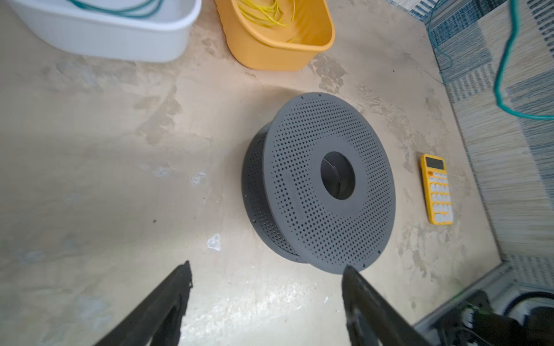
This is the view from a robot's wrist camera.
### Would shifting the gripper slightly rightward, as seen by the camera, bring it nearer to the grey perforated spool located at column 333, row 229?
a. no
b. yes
b.

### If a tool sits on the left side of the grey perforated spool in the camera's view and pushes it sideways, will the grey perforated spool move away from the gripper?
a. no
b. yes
b.

